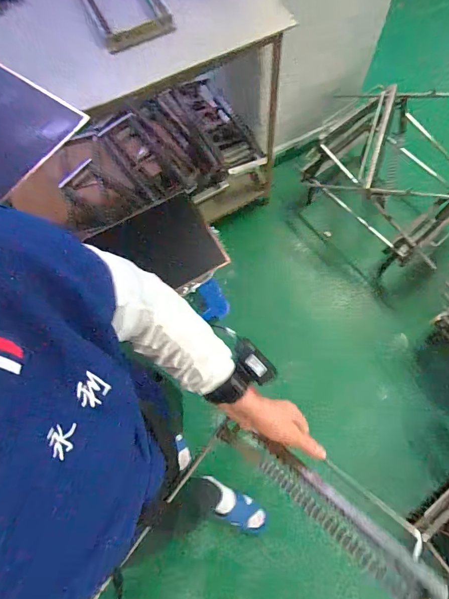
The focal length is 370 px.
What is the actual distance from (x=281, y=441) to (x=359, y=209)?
3.652 feet

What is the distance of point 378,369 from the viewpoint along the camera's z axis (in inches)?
55.66

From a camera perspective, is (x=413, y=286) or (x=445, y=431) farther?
(x=413, y=286)

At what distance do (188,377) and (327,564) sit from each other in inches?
39.82

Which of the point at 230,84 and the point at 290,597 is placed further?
the point at 230,84

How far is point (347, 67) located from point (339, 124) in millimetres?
208

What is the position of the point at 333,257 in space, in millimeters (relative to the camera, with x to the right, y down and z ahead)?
(475, -185, 1571)

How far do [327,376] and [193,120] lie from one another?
1255 mm

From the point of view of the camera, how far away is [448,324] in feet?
3.97

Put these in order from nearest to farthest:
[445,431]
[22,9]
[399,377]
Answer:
[22,9] < [445,431] < [399,377]

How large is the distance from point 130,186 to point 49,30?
0.61 m

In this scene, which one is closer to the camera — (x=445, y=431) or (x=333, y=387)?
(x=445, y=431)

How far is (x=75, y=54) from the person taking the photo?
115.0 cm

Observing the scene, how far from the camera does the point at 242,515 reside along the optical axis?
123.3cm

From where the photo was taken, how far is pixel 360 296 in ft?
4.96

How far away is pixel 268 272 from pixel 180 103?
0.85 meters

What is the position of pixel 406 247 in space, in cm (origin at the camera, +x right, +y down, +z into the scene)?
(68.4, -19.7, 134.9)

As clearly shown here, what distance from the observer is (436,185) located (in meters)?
1.54

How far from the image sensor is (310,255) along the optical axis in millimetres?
1617

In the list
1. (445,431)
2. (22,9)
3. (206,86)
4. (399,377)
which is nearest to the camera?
(22,9)

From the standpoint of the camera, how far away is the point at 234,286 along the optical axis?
1.73 meters

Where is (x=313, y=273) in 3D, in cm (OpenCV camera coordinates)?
(39.5, -11.6, 161.2)

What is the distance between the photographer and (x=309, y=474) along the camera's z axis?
55.9cm
